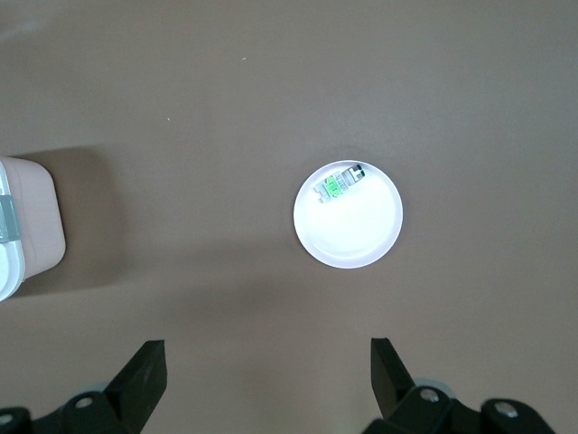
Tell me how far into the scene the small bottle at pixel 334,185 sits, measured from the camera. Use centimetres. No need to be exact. That's 58 cm.
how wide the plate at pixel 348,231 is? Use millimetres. 184 mm
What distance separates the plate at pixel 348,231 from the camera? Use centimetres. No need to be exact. Somewhere near 61 cm.
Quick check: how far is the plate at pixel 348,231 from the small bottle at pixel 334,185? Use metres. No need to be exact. approx 0.09 m
